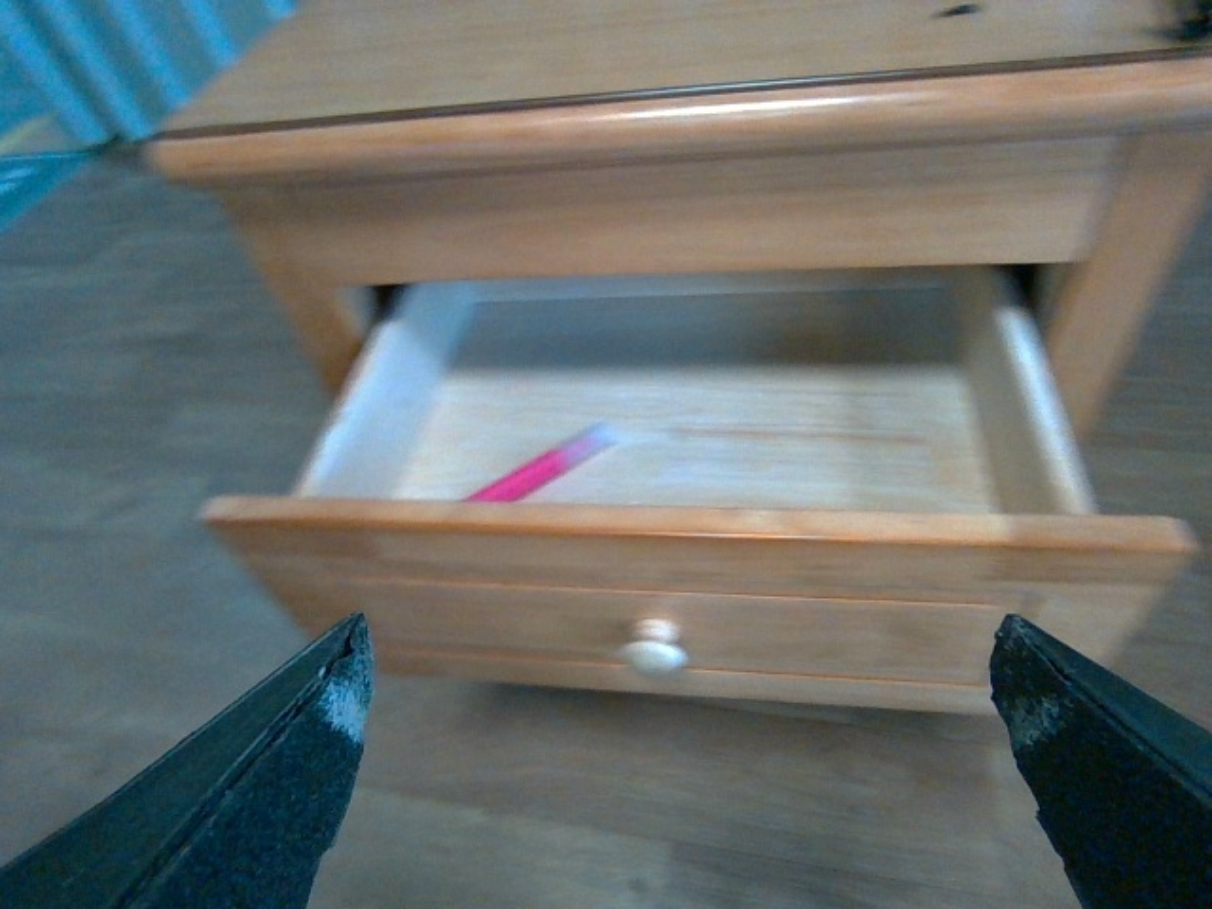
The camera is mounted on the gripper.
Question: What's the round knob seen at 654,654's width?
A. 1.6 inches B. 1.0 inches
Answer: B

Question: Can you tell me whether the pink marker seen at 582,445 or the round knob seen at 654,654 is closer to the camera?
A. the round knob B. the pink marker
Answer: A

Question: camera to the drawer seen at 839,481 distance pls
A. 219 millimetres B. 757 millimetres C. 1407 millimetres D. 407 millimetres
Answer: D

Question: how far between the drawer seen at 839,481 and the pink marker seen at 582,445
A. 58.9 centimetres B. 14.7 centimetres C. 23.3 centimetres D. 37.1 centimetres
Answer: B

